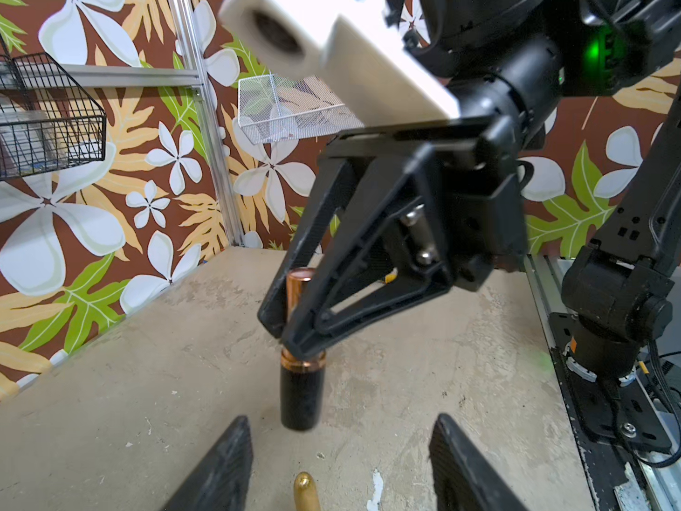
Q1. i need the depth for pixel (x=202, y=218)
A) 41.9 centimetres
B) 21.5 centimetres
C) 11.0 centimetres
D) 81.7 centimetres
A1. D

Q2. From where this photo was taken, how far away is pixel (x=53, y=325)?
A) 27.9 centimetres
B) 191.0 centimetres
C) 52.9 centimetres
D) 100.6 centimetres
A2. C

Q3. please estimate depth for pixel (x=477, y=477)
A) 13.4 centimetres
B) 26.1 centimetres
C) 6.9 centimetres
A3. C

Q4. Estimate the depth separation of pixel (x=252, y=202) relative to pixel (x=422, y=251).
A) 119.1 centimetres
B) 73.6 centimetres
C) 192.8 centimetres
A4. B

